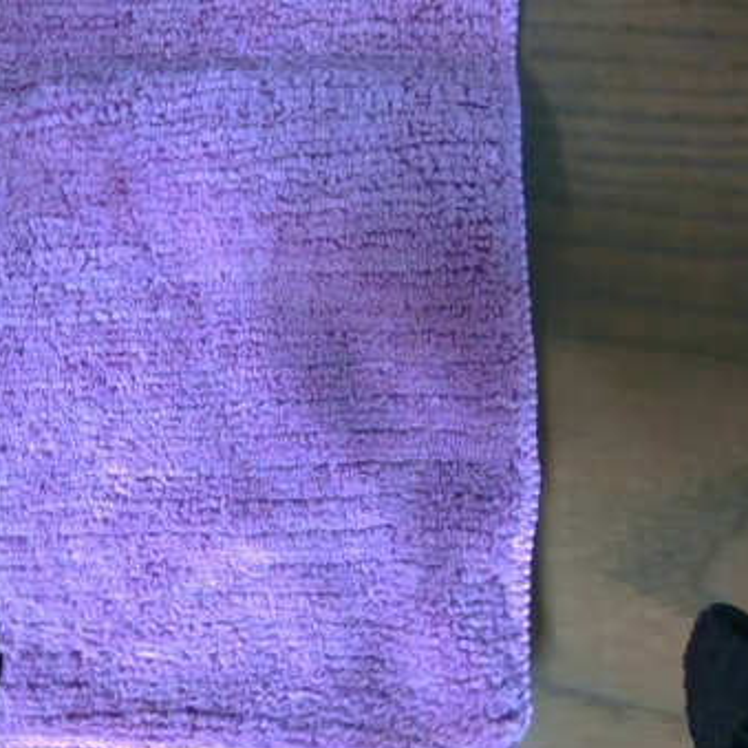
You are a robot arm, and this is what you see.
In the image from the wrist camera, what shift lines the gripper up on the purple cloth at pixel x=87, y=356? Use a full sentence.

To point right at the purple cloth, I need to shift 6.0 cm left and 0.8 cm up.

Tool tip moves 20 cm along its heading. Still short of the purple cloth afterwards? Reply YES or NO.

NO.

